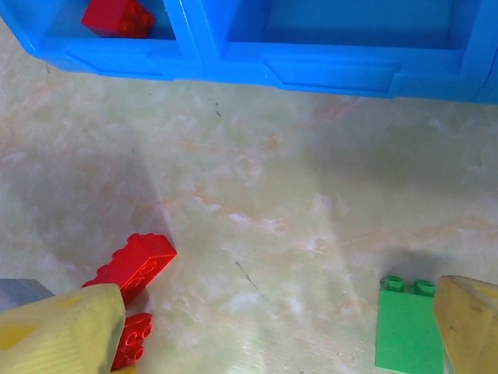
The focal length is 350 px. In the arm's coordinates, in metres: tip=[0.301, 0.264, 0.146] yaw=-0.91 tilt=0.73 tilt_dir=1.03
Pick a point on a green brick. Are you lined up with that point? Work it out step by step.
Green brick: pixel (409, 347)
Where the gripper would land, going straight down: (342, 267)
Error right in the image ~ 0.034 m
Error up in the image ~ -0.036 m
Image right, in the arm's axes = (cos(yaw), sin(yaw)) = (cos(-0.91), sin(-0.91)) = (0.614, -0.790)
Image up, in the arm's axes = (-sin(yaw), cos(yaw)) = (0.790, 0.614)
Move = error right * image right + error up * image up = 0.034 * (0.614, -0.790) + (-0.036) * (0.790, 0.614) = (-0.008, -0.049) m
New position = tip + move = (0.301, 0.264) + (-0.008, -0.049) = (0.293, 0.215) m
Length of the move = sqrt((-0.008)**2 + (-0.049)**2) = 0.050 m
Lined up (within 0.02 m)? 0.050 >= 0.02, so no
